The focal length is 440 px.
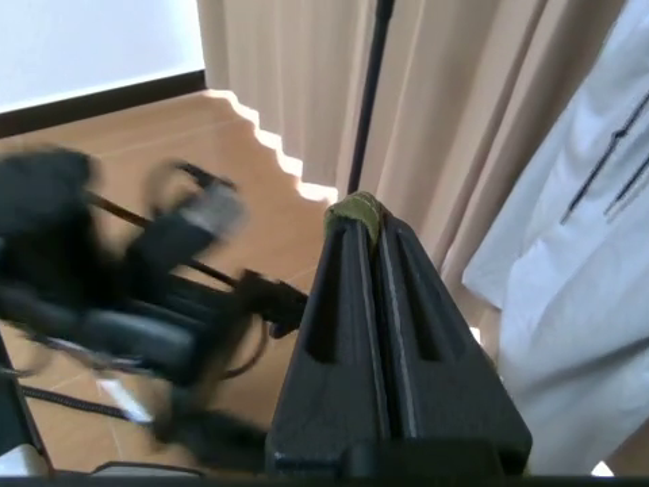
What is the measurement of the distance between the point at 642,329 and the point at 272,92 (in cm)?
114.7

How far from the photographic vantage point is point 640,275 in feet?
1.077

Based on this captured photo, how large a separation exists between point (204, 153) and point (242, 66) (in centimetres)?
37.3

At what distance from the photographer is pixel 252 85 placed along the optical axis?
1371 mm

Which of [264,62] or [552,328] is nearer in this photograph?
[552,328]

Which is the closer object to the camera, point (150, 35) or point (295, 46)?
point (295, 46)

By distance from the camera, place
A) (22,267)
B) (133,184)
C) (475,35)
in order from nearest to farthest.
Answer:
(22,267)
(475,35)
(133,184)

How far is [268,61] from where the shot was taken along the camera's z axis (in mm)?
1225

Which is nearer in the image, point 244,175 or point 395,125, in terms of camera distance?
point 395,125

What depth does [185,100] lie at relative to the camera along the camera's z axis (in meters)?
1.835

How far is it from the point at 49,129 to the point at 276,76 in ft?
3.346

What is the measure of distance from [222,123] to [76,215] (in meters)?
1.577

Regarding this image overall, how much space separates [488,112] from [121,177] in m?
1.249

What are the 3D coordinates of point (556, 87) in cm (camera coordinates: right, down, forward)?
(34.3, -23.1, 63.5)

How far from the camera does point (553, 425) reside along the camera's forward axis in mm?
502

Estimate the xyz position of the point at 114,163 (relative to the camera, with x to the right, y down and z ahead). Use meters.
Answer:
(-0.739, -0.283, 1.559)

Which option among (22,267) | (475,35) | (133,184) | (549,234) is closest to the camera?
(22,267)

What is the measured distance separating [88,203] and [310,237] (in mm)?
1097

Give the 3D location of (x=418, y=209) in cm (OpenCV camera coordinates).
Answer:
(21.0, -7.7, 97.4)

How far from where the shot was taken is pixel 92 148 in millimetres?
1623

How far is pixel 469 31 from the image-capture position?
67.2 centimetres

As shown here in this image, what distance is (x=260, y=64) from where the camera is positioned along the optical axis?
49.90 inches

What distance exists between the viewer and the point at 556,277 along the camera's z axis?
407 millimetres
